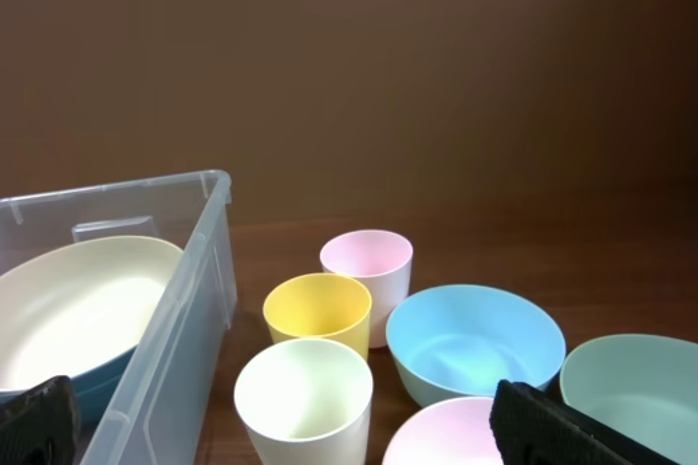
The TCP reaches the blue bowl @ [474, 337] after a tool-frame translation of 14.8 cm to the right, 15.3 cm down and 22.5 cm forward.
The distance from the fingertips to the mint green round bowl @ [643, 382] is 30.9 cm.
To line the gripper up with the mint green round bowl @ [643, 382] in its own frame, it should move 23.2 cm to the right and 13.6 cm down.
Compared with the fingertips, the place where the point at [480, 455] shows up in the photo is lower.
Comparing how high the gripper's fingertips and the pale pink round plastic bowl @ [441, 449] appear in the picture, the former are higher.
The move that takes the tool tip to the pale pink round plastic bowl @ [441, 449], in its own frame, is 8.6 cm to the right, 15.0 cm down and 11.1 cm forward.
